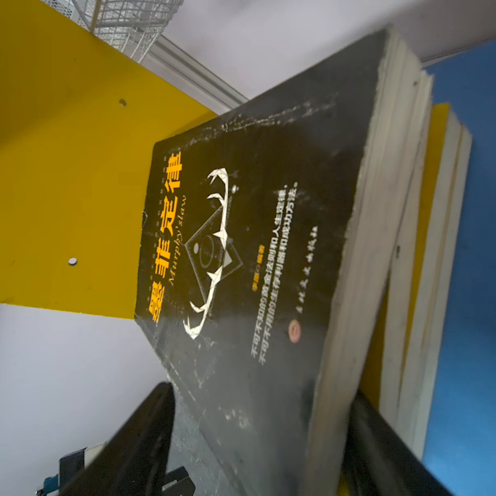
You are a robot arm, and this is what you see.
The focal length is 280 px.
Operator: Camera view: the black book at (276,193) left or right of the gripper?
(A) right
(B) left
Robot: A
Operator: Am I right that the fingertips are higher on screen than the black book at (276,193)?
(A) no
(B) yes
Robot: A
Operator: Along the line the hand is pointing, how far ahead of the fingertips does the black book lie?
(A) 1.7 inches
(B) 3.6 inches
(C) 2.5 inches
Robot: A
